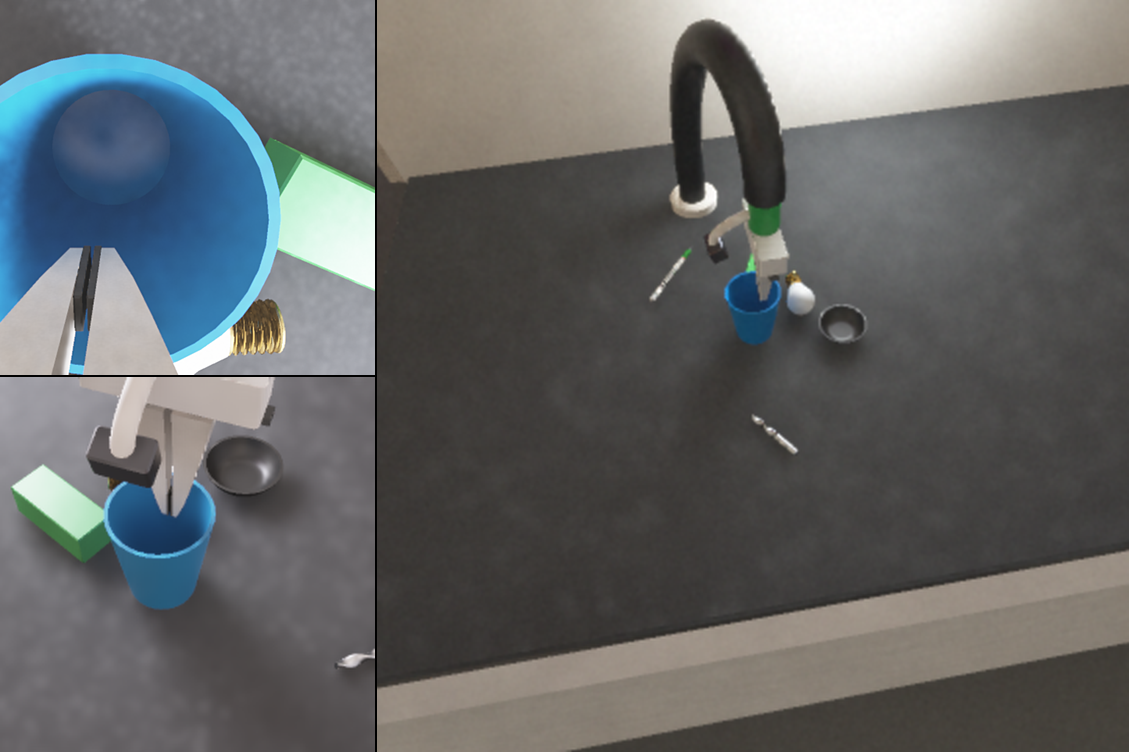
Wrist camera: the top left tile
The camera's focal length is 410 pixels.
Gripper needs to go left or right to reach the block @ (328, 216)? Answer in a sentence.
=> Relative to the gripper, the block @ (328, 216) is on the right.
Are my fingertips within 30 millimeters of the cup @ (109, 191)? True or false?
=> false
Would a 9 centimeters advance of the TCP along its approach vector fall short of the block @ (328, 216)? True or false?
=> false
